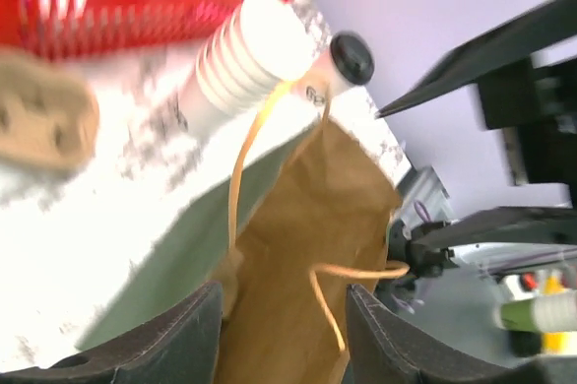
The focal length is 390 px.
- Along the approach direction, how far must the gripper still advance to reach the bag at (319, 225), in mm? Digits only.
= 187
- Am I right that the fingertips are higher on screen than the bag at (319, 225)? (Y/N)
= N
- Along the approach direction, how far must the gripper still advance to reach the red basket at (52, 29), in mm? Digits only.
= 304
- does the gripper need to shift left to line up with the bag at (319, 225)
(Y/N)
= N
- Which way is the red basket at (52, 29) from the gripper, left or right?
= left
